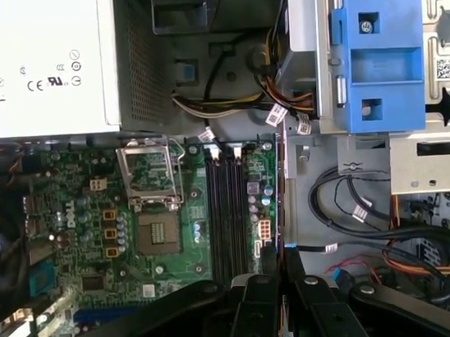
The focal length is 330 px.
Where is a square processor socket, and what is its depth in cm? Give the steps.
Location: (159, 229)
Opposite edges: (157, 213), (159, 254)
Apparent size = √((159 - 157)² + (254 - 213)²) = 41 px
Actual size ≈ 4.1 cm
Depth = focal length · actual size / apparent size = 330 · 4.1 / 41 = 33.0 cm
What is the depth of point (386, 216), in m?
0.30
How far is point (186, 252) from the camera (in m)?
0.32
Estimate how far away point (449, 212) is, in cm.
29.0
